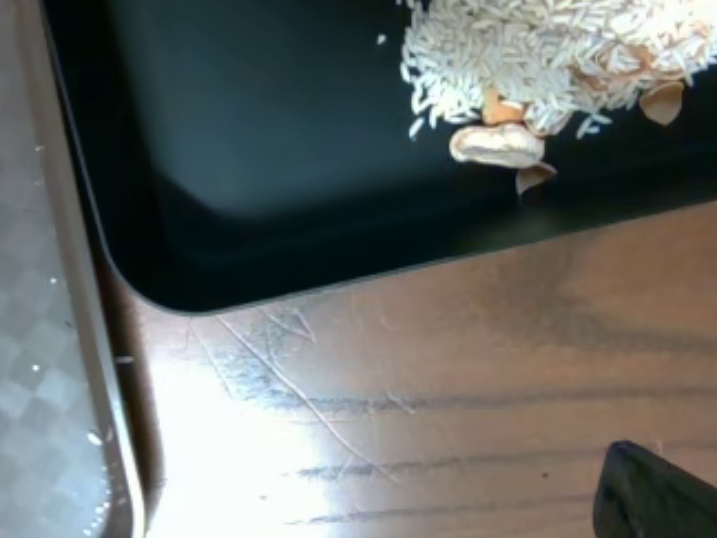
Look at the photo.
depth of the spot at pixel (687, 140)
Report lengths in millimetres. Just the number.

239

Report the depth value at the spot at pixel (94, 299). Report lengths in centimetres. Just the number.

22.8

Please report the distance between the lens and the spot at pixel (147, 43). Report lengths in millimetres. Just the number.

221

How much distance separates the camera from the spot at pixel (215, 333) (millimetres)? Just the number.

241

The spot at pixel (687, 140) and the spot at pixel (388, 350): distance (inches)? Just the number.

4.5

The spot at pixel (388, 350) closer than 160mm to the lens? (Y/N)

N

